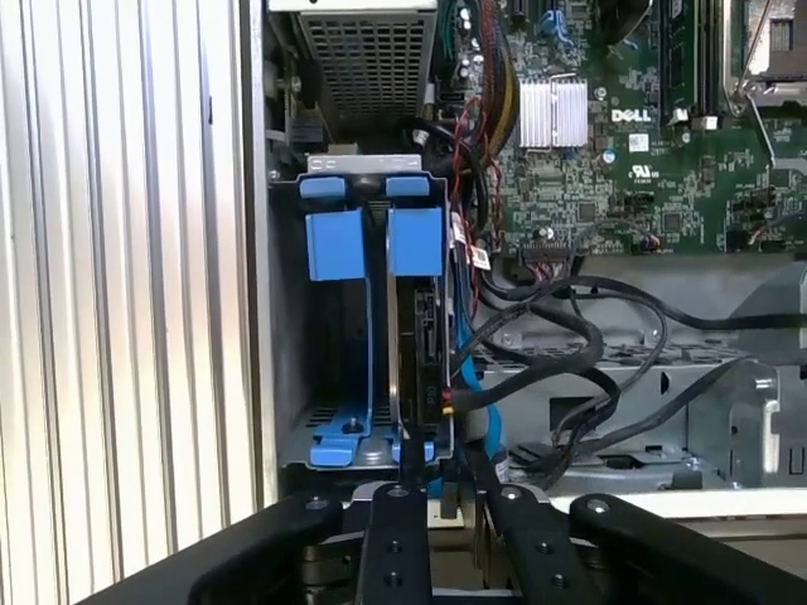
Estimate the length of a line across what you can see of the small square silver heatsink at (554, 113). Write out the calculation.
Actual span ≈ 4.4 cm
Endpoints: (554, 78), (554, 146)
Apparent span = 146 − 78 = 68 px
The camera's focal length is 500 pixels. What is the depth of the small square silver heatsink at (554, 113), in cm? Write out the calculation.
Depth = focal length × actual span ÷ apparent span = 500 × 4.4 ÷ 68 = 32.4 cm
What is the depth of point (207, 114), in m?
0.347
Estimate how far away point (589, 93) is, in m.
0.328
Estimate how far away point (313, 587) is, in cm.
9.4
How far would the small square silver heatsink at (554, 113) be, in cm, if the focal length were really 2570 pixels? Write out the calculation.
Depth = focal length × actual span ÷ apparent span = 2570 × 4.4 ÷ 68 = 166.3 cm
